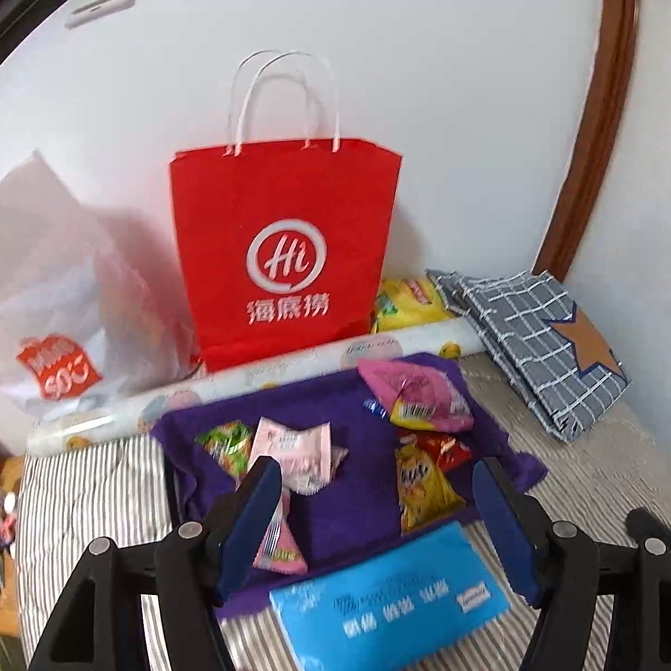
(1) Facing the camera, which way do I nudge the star so it gets nearer the white roll, my left or right?
A: right B: left
Solution: A: right
(2) If this photo were printed on clear film and viewed from the back, would the star be on the left or right of the white roll?
A: left B: right
Solution: A: left
(3) With pixel rows counted downward from the top edge, which has the smaller row number, the blue tissue pack or the white roll?
A: the white roll B: the blue tissue pack
Solution: A: the white roll
